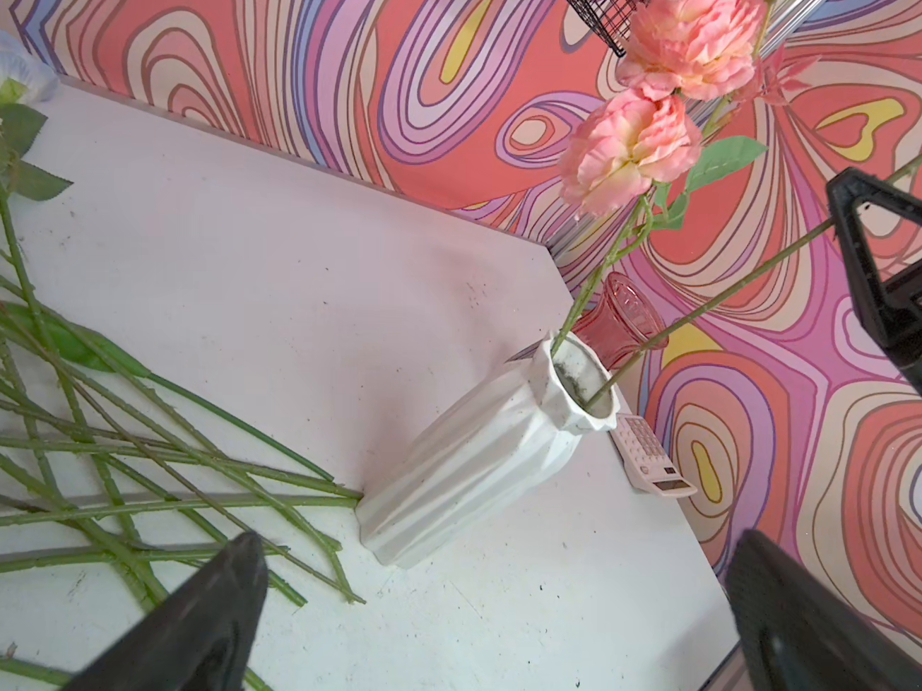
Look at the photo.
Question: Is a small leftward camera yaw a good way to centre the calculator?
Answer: no

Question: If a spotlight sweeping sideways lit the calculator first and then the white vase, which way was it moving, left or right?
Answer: left

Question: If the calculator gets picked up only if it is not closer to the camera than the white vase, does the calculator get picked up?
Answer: yes

